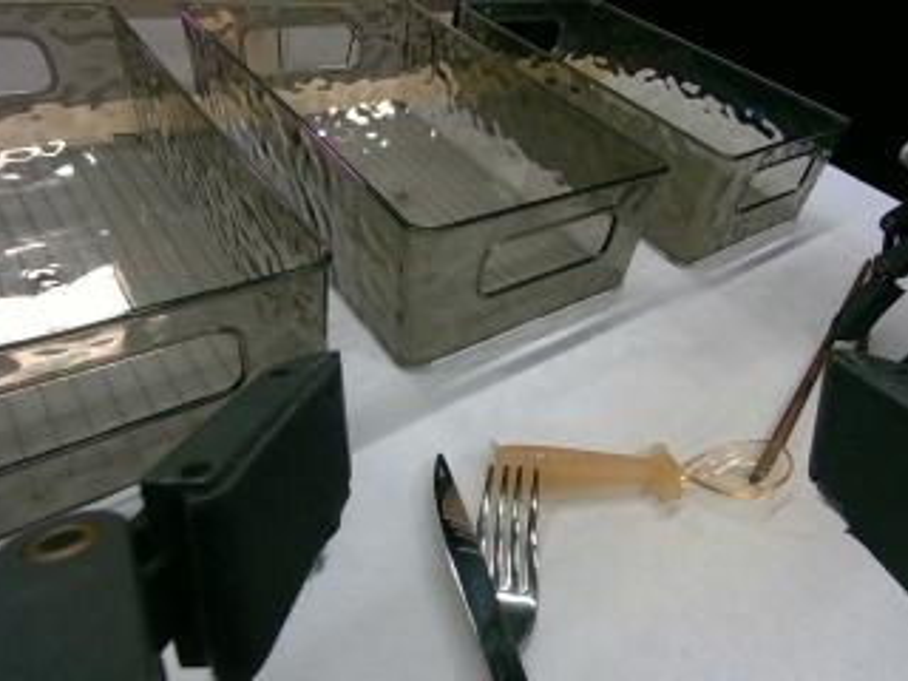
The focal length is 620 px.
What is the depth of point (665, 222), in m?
0.385
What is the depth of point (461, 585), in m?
0.203
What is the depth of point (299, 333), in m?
0.218
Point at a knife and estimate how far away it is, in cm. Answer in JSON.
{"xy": [478, 588], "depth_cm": 20.3}
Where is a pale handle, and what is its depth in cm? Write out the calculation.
Position in the image: (571, 469)
Opposite edges: (494, 456), (683, 474)
Size in the image = √((683 - 494)² + (474 - 456)²) = 190 px
Physical size ≈ 8.1 cm
Distance from the camera = focal length · physical size / size in the image = 620 · 8.1 / 190 = 26.4 cm
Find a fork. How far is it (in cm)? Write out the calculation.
Position in the image: (506, 537)
Opposite edges: (507, 466), (507, 619)
Size in the image = 619 - 466 = 153 px
Physical size ≈ 5.7 cm
Distance from the camera = focal length · physical size / size in the image = 620 · 5.7 / 153 = 23.1 cm
